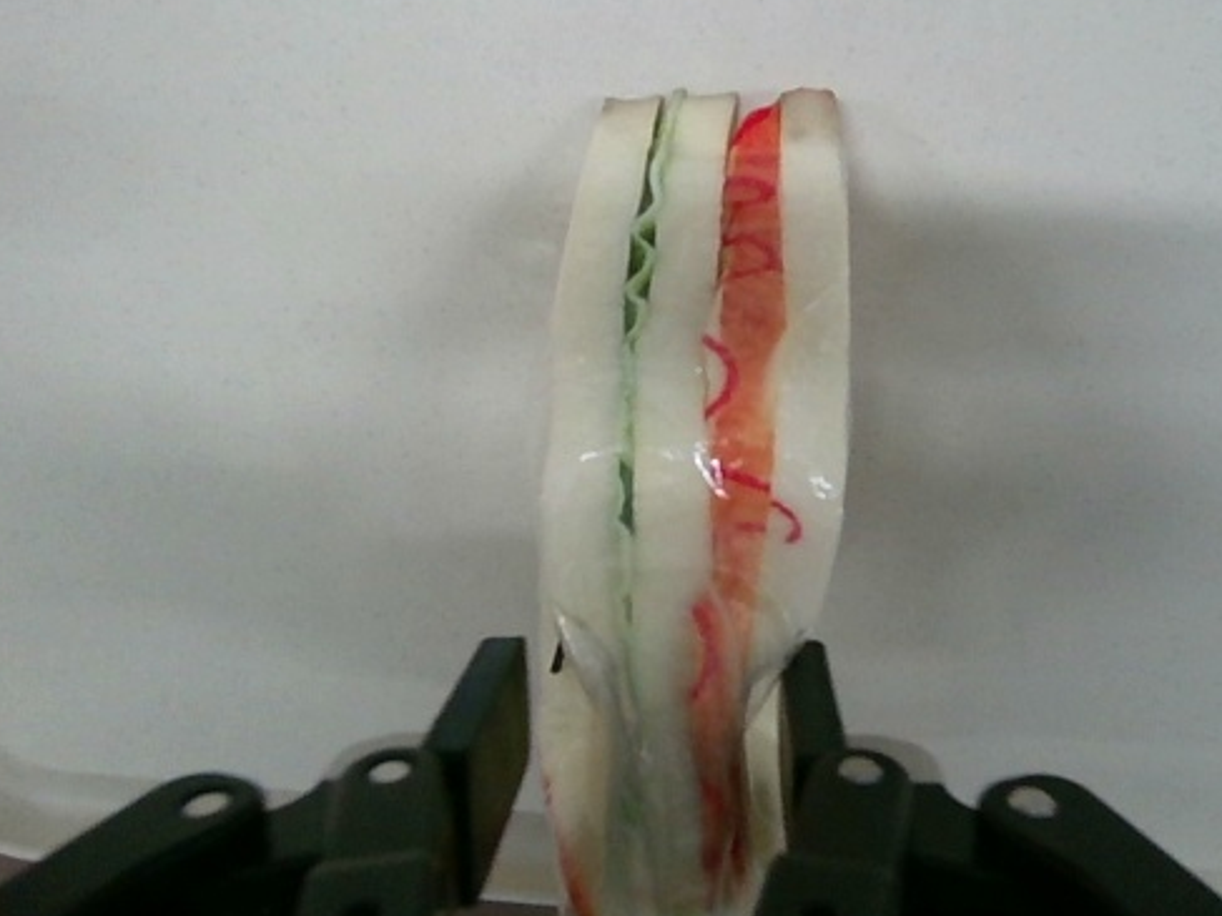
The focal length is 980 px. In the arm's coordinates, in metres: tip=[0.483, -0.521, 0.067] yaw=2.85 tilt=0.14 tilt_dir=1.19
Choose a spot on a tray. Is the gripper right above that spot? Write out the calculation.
Tray: at (279, 33)
Where the gripper would land: (657, 686)
Error right in the image: about -0.075 m
Error up in the image: about 0.107 m
Image right, in the arm's axes = (cos(yaw), sin(yaw)) = (cos(2.85), sin(2.85)) = (-0.958, 0.287)
Image up, in the arm's axes = (-sin(yaw), cos(yaw)) = (-0.287, -0.958)
Move = error right * image right + error up * image up = -0.075 * (-0.958, 0.287) + 0.107 * (-0.287, -0.958) = (0.041, -0.124) m
Goal = tip + move = (0.483, -0.521) + (0.041, -0.124) = (0.524, -0.645) m
Length of the move = sqrt(0.041^2 + (-0.124)^2) = 0.131 m
Lined up (within 0.02 m)? 0.131 >= 0.02, so no
